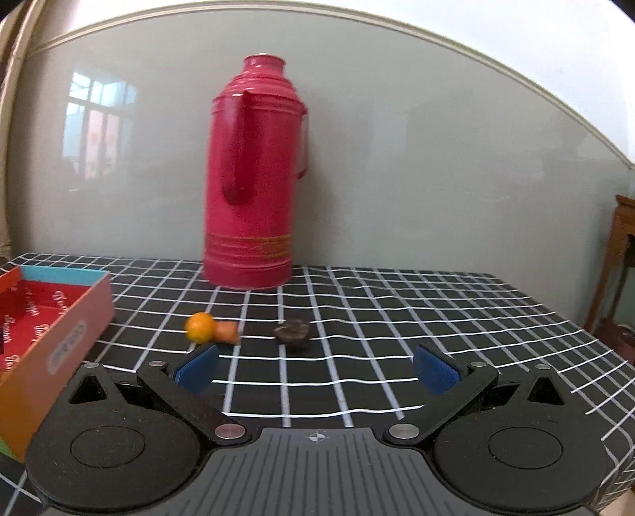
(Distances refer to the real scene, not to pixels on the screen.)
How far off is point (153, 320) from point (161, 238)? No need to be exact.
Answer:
about 27 centimeters
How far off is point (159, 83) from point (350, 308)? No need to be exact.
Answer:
about 56 centimeters
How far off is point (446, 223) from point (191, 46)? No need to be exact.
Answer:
about 66 centimeters
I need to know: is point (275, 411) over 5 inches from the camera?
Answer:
yes
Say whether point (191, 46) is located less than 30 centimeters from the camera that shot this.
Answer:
no
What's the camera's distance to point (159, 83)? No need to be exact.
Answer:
about 44 centimeters
